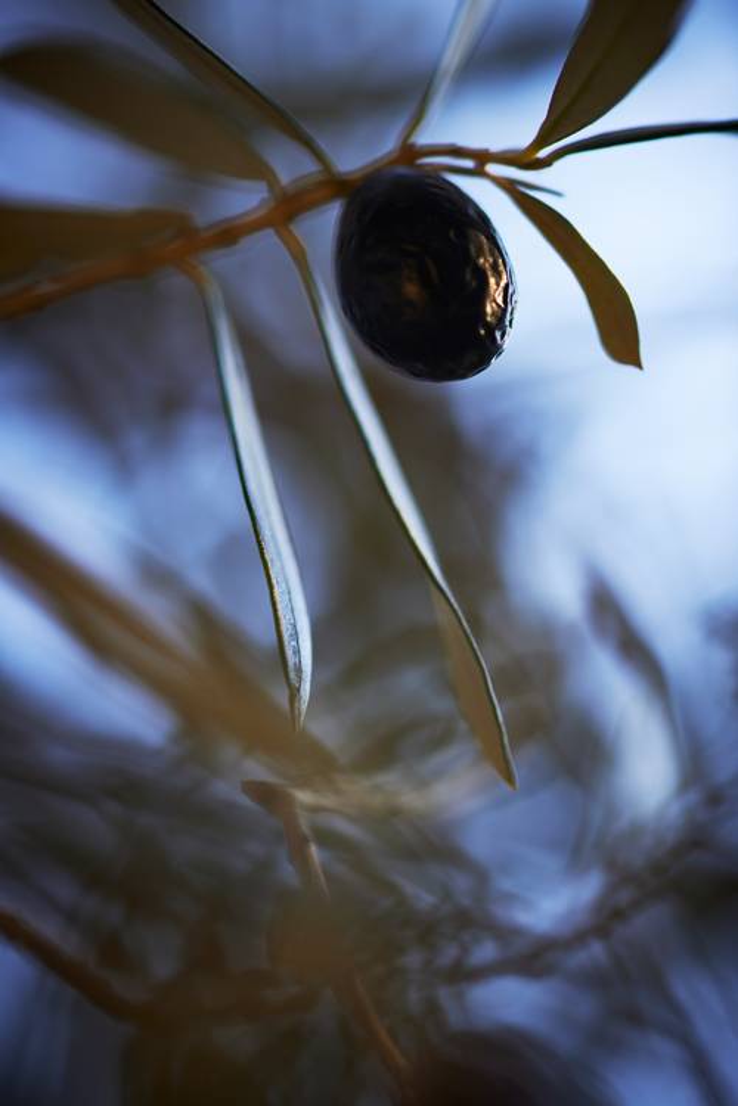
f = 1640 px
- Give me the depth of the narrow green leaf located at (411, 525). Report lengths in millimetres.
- 138 millimetres.
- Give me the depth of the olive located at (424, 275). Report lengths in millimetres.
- 137 millimetres.
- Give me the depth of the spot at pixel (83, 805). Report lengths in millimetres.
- 201 millimetres.
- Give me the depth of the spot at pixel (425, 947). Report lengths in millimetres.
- 190 millimetres.
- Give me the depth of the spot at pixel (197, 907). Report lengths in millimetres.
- 194 millimetres.
